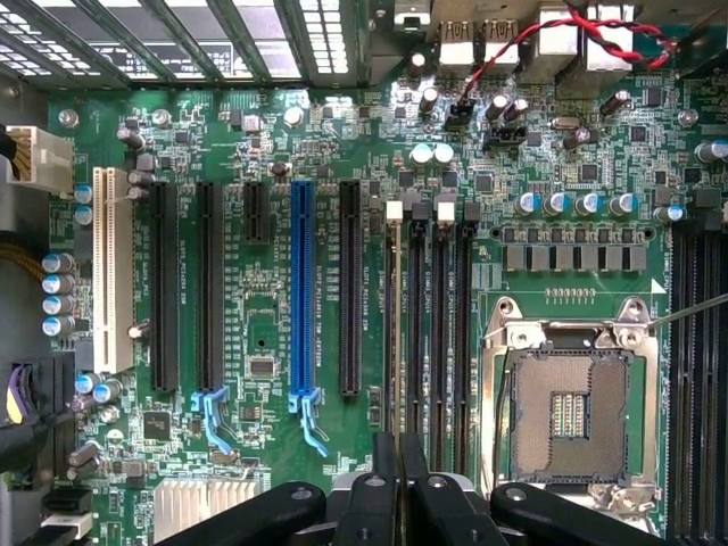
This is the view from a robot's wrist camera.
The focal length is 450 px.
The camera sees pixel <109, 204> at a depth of 0.18 m.
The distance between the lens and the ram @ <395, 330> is 0.19 m.
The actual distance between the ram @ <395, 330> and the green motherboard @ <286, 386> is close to 0.05 m.
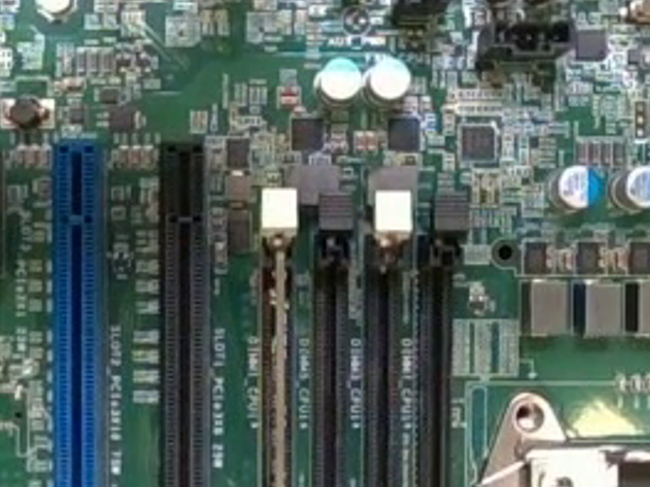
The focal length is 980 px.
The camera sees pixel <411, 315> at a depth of 0.19 m.
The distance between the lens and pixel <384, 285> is 0.19 m.
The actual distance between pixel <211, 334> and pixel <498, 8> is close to 0.09 m.
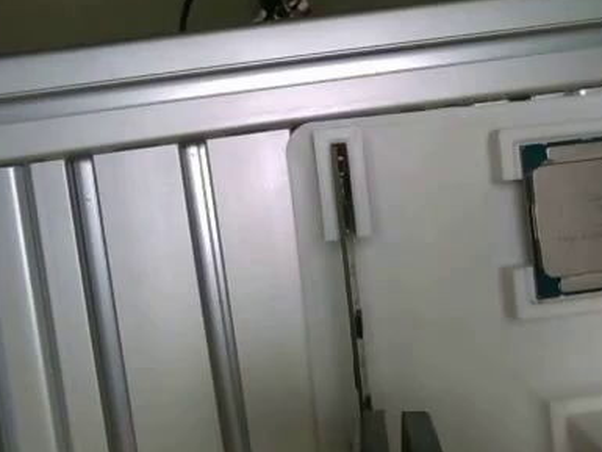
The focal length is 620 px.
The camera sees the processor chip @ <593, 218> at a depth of 0.20 m.
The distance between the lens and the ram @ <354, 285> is 0.20 m.
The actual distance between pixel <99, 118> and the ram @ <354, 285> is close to 0.11 m.
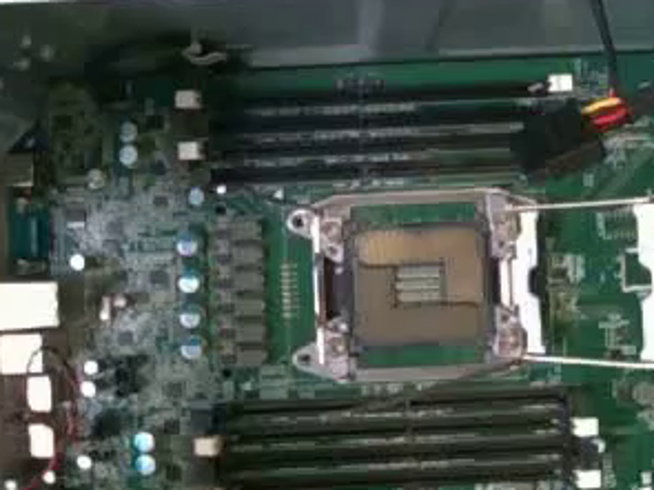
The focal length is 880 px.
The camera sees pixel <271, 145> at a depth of 0.36 m.
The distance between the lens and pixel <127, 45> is 0.32 m.
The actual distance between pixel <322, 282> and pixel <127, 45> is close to 0.12 m.
